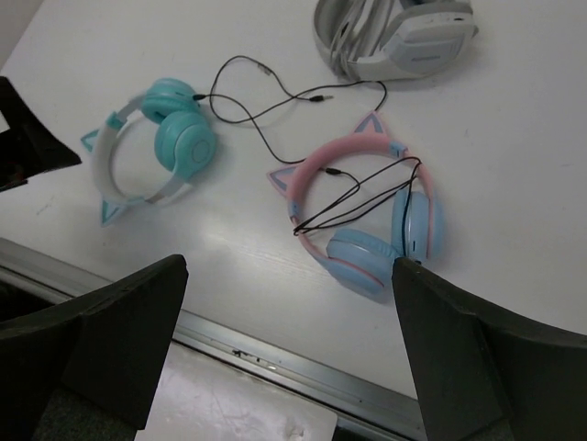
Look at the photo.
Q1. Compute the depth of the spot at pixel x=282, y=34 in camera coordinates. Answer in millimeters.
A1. 585 millimeters.

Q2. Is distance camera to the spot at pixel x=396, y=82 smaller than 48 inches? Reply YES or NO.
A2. YES.

